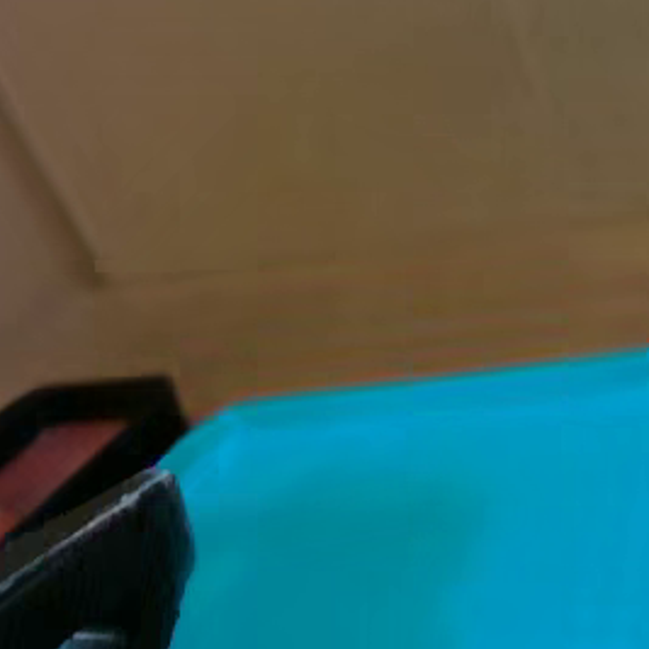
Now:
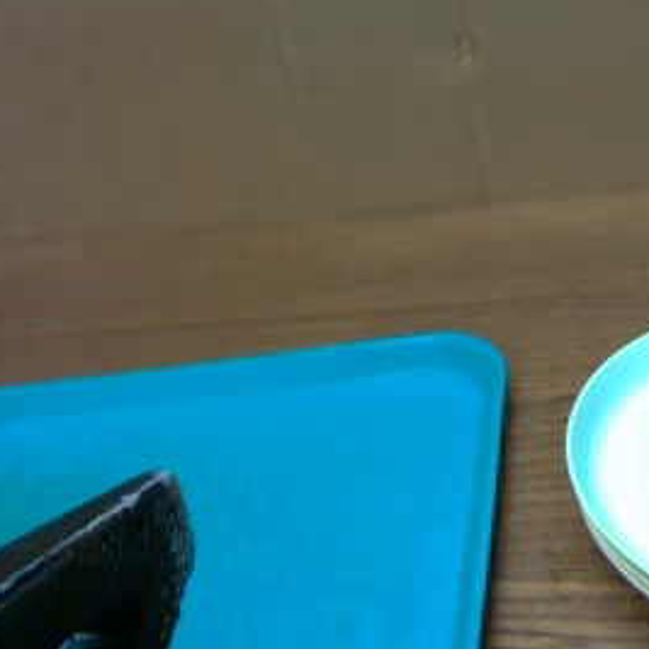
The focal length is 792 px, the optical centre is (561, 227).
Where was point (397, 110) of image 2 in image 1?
[633, 118]
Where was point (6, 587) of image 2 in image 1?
on the gripper
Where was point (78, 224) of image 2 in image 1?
[360, 240]
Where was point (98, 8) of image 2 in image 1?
[365, 51]
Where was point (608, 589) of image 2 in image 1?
out of view
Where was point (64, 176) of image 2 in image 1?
[346, 199]
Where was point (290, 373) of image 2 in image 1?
[559, 381]
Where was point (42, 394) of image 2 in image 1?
[354, 399]
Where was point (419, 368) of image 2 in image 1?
out of view
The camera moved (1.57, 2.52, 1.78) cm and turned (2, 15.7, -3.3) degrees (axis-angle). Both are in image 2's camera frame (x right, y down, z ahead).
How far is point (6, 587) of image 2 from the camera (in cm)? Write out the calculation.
In image 1: it moves with the camera, so can't triangulate
Depth by eye: about 6.6 cm
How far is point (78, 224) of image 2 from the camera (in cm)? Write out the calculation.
In image 1: (360, 240)
Lens distortion: small
Without the rotation = (360, 240) rotated by (-2, -15.7, 3.3) degrees = (103, 251)
Disparity in y = 251 - 224 = 27 px
Pixels from centre = 251 - 227 = 24 px
Depth = (focal length * move down - pixels from centre * move ahead) / disparity = (792 * 2.52 - 24 * 1.78) / 27 = (1995.84 - 42.72) / 27 = 1953.12 / 27 = 72.3 cm
